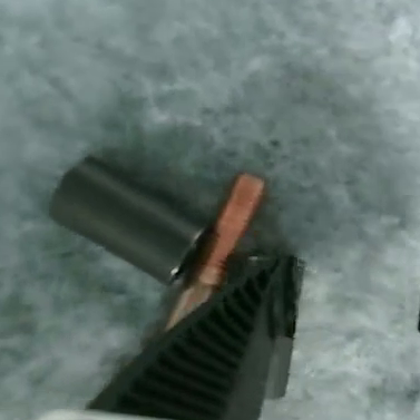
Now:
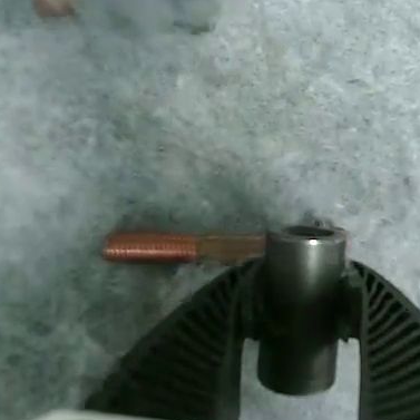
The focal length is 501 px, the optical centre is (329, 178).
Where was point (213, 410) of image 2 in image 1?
on the gripper
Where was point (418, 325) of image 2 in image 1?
on the gripper
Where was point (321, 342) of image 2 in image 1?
moved
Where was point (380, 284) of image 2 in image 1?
on the gripper
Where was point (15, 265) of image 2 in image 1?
out of view
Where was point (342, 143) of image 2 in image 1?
out of view
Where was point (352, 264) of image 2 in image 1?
on the gripper
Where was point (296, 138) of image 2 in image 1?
out of view
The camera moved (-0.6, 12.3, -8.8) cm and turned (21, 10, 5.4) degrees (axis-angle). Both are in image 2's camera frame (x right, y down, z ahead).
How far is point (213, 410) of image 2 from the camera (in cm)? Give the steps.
Match in image 1: it moves with the camera, so can't triangulate
Estimated depth ≈ 7.8 cm
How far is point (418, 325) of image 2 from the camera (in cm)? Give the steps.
Match in image 1: it moves with the camera, so can't triangulate
Estimated depth ≈ 10.2 cm
